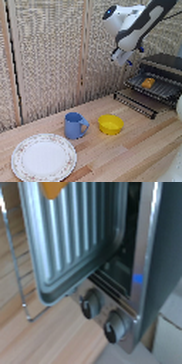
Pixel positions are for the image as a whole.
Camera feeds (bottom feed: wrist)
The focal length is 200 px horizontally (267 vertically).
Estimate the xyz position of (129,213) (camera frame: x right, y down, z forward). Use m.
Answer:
(0.078, -0.091, 0.407)

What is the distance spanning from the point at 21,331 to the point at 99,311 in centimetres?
16.6

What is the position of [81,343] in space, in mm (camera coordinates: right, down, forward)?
(-30, 162, 606)

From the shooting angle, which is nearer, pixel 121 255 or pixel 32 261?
pixel 32 261

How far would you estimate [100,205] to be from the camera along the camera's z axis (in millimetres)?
359

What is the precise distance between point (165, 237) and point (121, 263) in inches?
3.82

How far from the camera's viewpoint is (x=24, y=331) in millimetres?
422

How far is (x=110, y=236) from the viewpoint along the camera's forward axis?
39.9 centimetres

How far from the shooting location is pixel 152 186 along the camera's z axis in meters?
0.244

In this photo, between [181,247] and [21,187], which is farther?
[181,247]

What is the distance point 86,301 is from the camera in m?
0.378

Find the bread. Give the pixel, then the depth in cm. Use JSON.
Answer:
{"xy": [55, 182], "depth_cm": 24.8}

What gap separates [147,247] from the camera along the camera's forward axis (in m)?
0.278

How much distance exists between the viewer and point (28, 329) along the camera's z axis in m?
0.428

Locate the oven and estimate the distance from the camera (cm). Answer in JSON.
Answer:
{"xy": [157, 245], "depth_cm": 29.7}

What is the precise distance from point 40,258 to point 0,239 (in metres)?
0.092

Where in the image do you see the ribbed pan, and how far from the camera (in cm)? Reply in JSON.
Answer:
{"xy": [68, 237], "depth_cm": 32.5}

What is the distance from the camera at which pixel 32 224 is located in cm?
26.9

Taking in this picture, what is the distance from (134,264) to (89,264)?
9.5 cm
